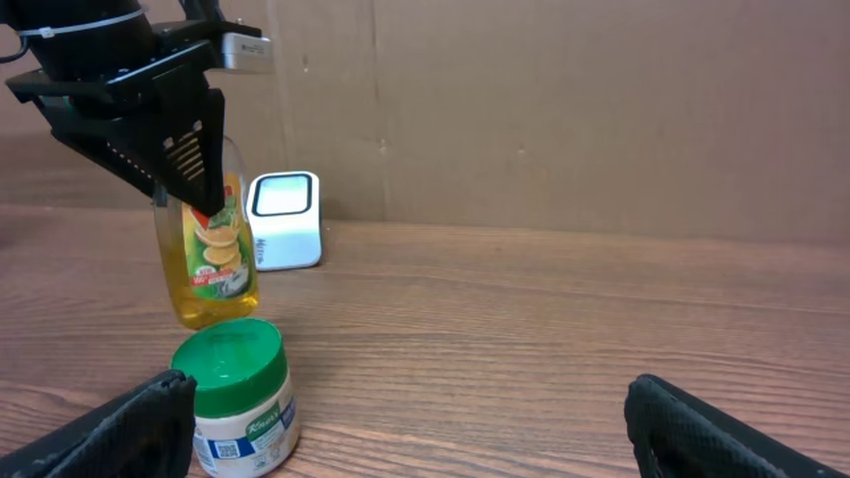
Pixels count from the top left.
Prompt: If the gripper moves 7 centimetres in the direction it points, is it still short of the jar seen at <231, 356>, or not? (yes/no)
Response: yes

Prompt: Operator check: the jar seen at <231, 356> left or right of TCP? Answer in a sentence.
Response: The lateral correction needed for the jar seen at <231, 356> is to the left.

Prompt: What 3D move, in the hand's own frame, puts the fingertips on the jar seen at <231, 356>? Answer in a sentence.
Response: In the end effector's own frame, reaching the jar seen at <231, 356> takes a move of 11.7 centimetres to the left, 10.4 centimetres down and 13.6 centimetres forward.

